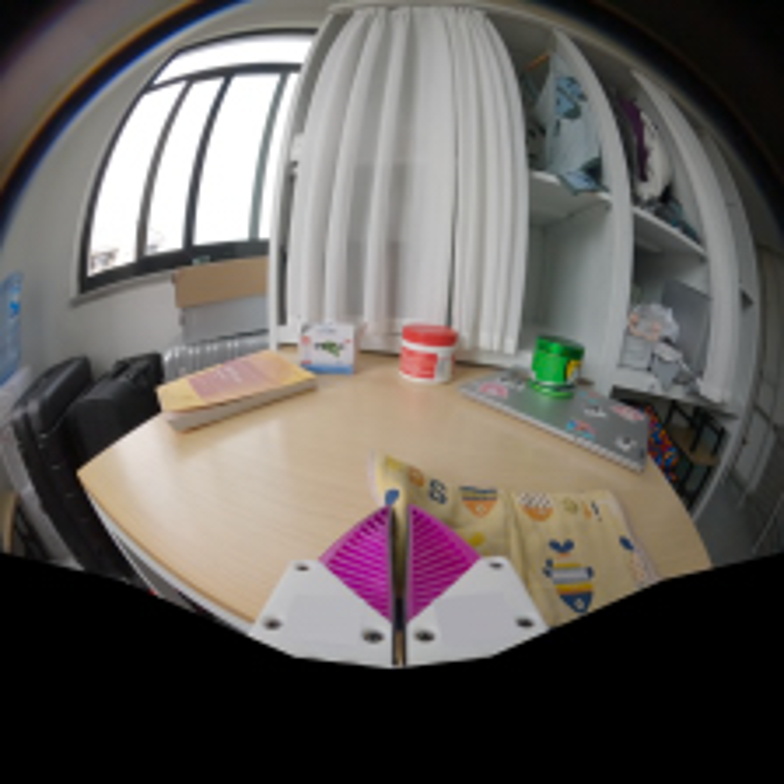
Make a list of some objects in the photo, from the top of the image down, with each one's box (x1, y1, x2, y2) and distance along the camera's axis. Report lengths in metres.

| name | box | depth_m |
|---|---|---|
| cardboard box | [172, 256, 270, 308] | 0.803 |
| white jar with red lid | [399, 322, 458, 385] | 0.499 |
| small white box | [298, 322, 357, 374] | 0.532 |
| small white box | [620, 332, 654, 371] | 0.558 |
| green container | [528, 336, 584, 399] | 0.438 |
| thick paperback book | [158, 350, 315, 430] | 0.441 |
| gray laptop | [458, 371, 648, 472] | 0.376 |

